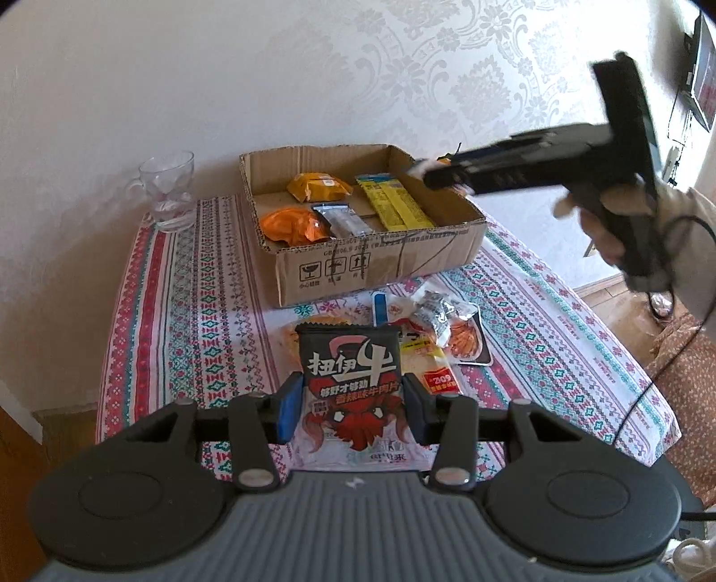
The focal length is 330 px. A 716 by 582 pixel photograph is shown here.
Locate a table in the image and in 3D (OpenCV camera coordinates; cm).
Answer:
(147,286), at (-23.2, -1.5, 32.3)

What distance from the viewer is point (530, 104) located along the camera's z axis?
0.56 metres

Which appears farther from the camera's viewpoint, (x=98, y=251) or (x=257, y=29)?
(x=98, y=251)

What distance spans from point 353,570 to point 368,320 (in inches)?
11.22

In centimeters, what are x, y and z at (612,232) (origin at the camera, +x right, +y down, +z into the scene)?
(18.7, -4.9, 18.4)

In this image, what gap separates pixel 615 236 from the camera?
184 mm

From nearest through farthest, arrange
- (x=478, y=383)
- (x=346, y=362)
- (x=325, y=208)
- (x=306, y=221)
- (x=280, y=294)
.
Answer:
(x=346, y=362)
(x=478, y=383)
(x=280, y=294)
(x=306, y=221)
(x=325, y=208)

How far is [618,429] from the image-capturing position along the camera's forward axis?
23.6 cm

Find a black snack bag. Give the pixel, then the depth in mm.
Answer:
[351,380], 132 mm

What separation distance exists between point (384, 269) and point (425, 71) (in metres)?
0.38

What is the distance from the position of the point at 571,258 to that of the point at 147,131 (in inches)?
52.08

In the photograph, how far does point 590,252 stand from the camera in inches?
44.09

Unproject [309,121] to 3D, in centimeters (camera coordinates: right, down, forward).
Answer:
(-6.9, -27.2, 45.4)

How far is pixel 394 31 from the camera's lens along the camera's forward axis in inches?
15.44

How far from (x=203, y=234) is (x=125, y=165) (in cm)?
17.7

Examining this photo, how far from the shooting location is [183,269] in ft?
1.15

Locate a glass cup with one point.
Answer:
(168, 190)

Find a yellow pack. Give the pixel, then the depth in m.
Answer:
(394, 204), 0.444 m

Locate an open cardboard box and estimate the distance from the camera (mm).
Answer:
(381, 264), 330 mm

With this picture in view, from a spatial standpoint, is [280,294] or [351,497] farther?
[280,294]

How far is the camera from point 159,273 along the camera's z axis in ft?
1.12

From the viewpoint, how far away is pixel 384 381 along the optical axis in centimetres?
13.3
